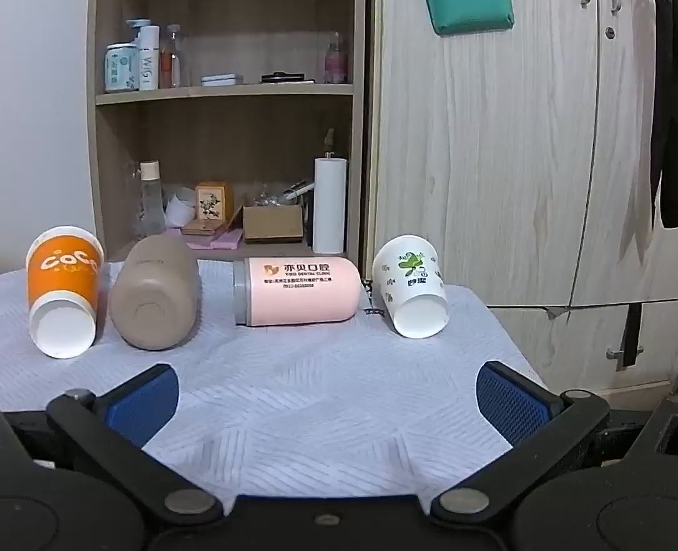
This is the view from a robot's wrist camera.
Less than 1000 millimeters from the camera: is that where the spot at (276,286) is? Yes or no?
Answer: yes
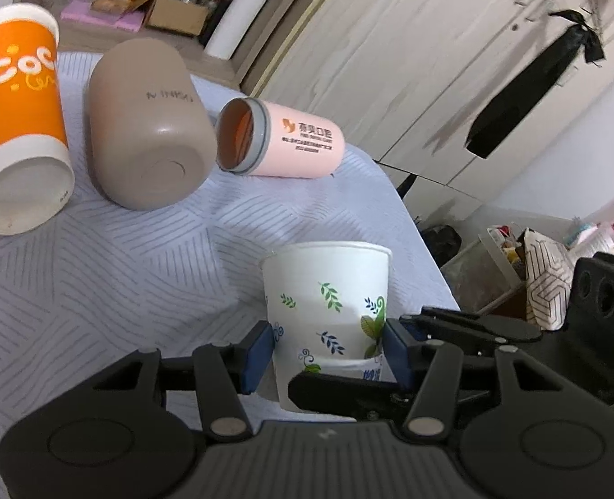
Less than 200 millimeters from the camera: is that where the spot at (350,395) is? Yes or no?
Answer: yes
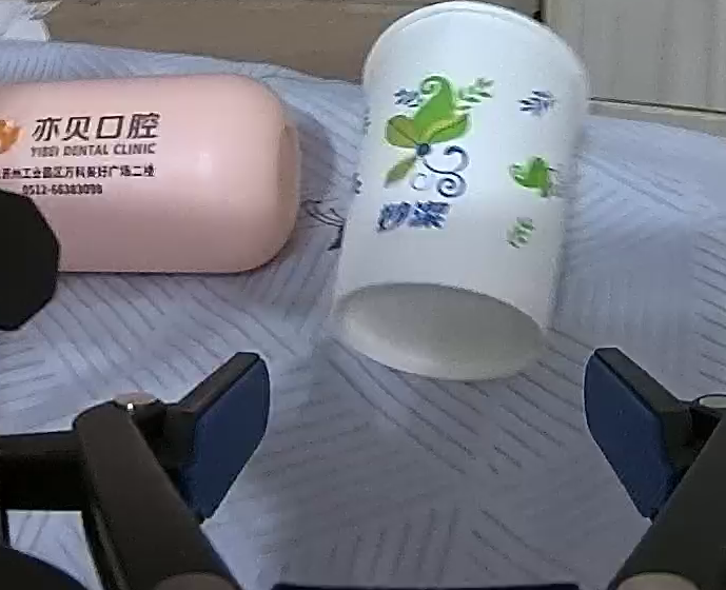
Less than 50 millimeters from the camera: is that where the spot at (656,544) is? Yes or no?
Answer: no
